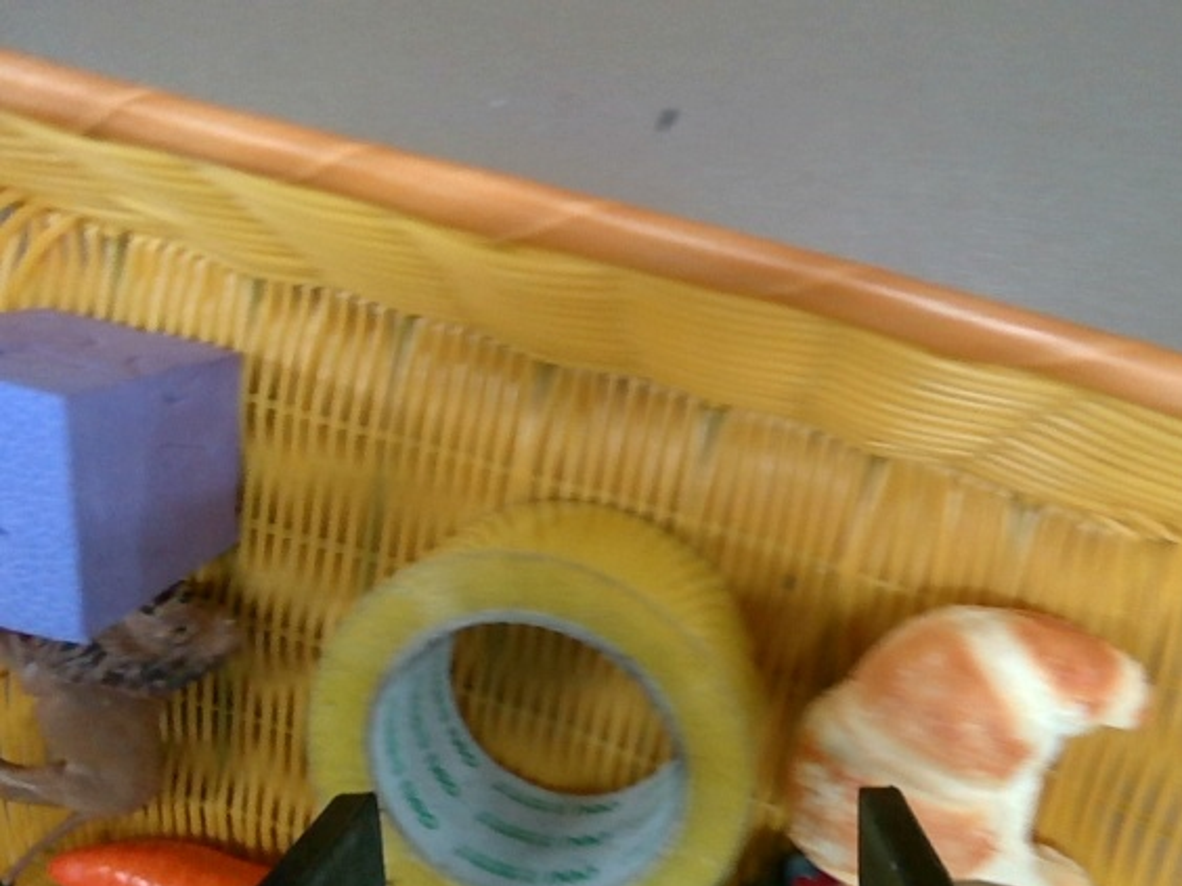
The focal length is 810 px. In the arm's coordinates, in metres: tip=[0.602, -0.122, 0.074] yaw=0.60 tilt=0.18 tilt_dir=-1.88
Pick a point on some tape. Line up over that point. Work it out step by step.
Tape: at (539, 727)
Where the gripper would land: (669, 661)
Gap right in the image ≈ -0.041 m
Gap up in the image ≈ -0.026 m
Image right, in the arm's axes = (cos(yaw), sin(yaw)) = (cos(0.60), sin(0.60)) = (0.825, 0.565)
Image up, in the arm's axes = (-sin(yaw), cos(yaw)) = (-0.565, 0.825)
Move = gap right × image right + gap up × image up = -0.041 × (0.825, 0.565) + (-0.026) × (-0.565, 0.825) = (-0.019, -0.045) m
Target = tip + move = (0.602, -0.122) + (-0.019, -0.045) = (0.583, -0.167) m
Distance to move = √((-0.019)² + (-0.045)²) = 0.049 m
Lined up to begin with (within 0.02 m)? 0.049 ≥ 0.02, so no
